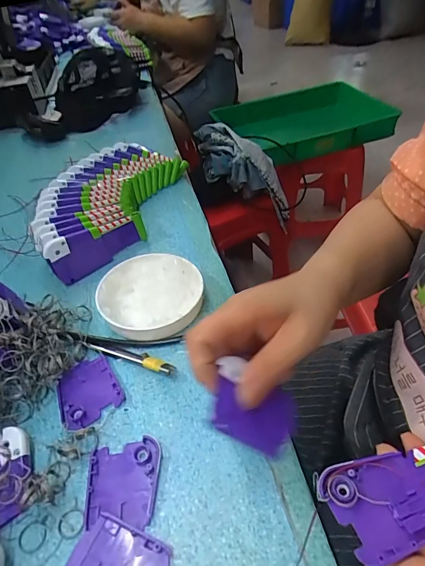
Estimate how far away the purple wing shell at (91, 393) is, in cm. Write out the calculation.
Edge pixels: (61, 419), (122, 388)
Physical span ≈ 6.1 cm
Apparent span = √((122 - 61)² + (419 - 388)²) = 68 px
Focal length ≈ 360 px
Distance from the camera = focal length · physical span / apparent span = 360 · 6.1 / 68 = 32.3 cm
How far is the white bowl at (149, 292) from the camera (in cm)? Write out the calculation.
Edge pixels: (95, 297), (204, 297)
Physical span ≈ 11.3 cm
Apparent span = 204 - 95 = 109 px
Distance from the camera = focal length · physical span / apparent span = 360 · 11.3 / 109 = 37.3 cm
